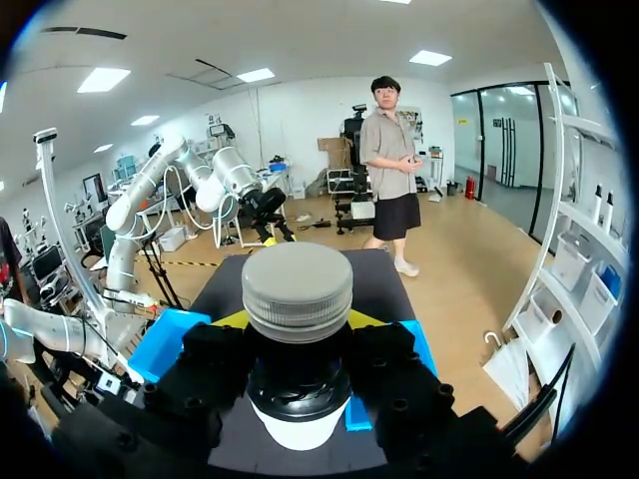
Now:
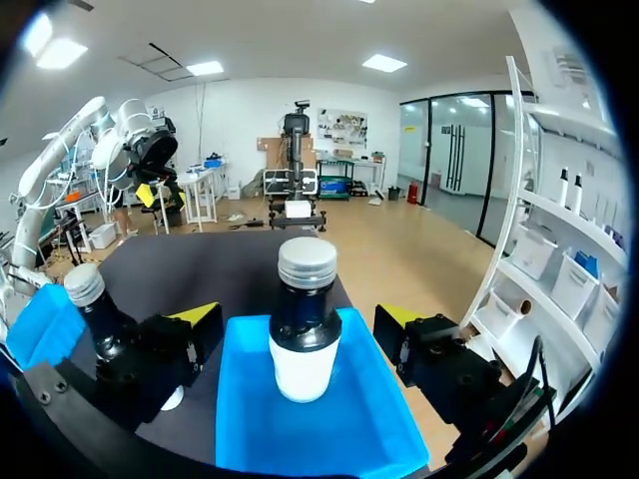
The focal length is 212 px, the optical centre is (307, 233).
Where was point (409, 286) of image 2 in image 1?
[463, 287]
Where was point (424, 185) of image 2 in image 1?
[481, 180]
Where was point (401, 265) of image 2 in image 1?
[458, 266]
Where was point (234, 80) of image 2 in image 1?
[285, 83]
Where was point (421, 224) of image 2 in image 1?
[478, 221]
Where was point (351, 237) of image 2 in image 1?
[413, 236]
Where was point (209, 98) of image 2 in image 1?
[263, 102]
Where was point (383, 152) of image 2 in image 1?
[440, 146]
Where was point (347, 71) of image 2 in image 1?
[396, 67]
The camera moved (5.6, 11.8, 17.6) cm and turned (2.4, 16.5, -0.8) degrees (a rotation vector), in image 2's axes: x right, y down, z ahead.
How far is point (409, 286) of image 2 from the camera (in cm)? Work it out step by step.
Same point in image 1: (463, 287)
Lens distortion: too large to triangulate
Estimated depth ≈ 158.0 cm
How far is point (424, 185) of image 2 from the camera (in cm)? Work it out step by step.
Same point in image 1: (481, 180)
Lens distortion: too large to triangulate
Estimated depth ≈ 377.4 cm
